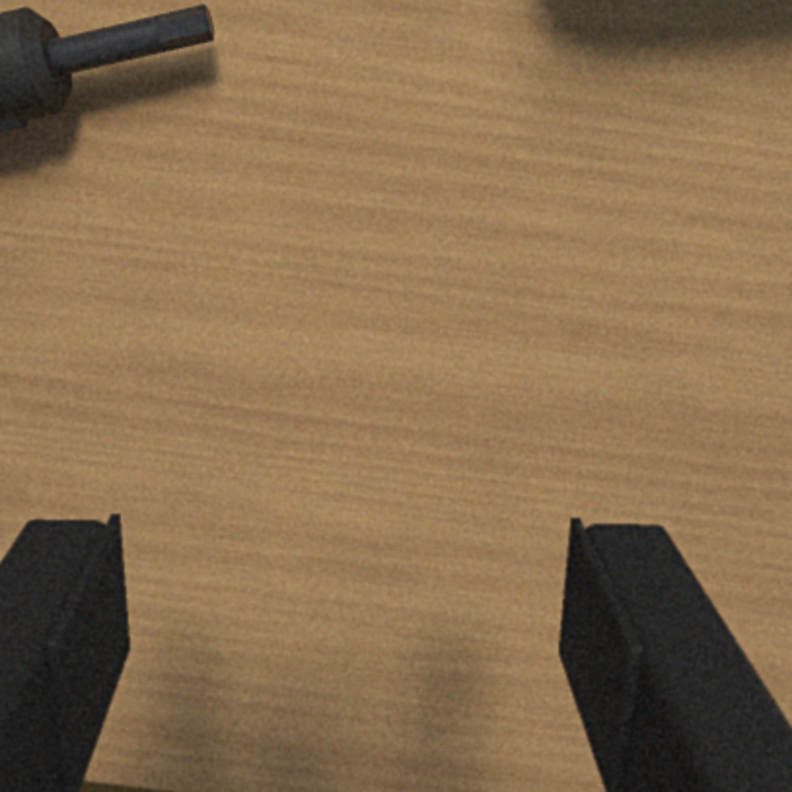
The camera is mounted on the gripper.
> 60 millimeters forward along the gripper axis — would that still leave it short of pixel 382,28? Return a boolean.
True
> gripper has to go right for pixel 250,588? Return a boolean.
False
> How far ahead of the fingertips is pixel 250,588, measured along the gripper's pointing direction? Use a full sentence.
The remaining forward travel before the fingers are even with pixel 250,588 is 11 centimeters.
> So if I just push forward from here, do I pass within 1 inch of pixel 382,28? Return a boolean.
False
